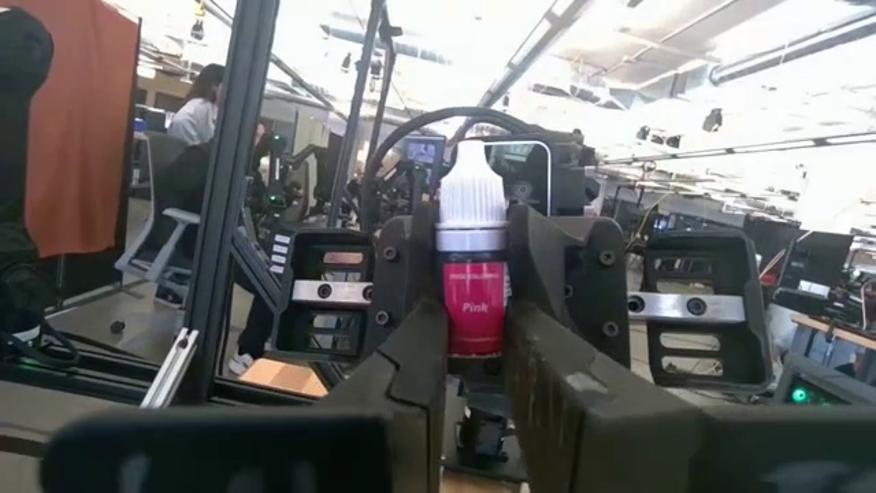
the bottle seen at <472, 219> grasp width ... 1.5 centimetres
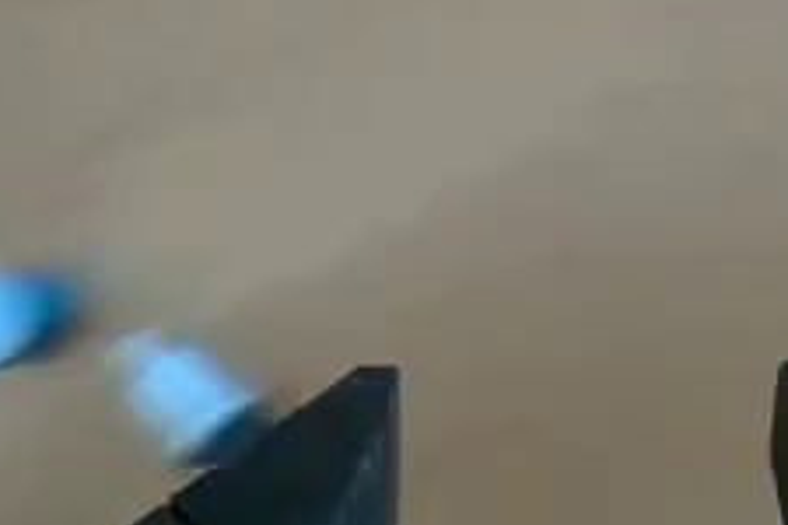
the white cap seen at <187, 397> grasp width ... 1.9 centimetres
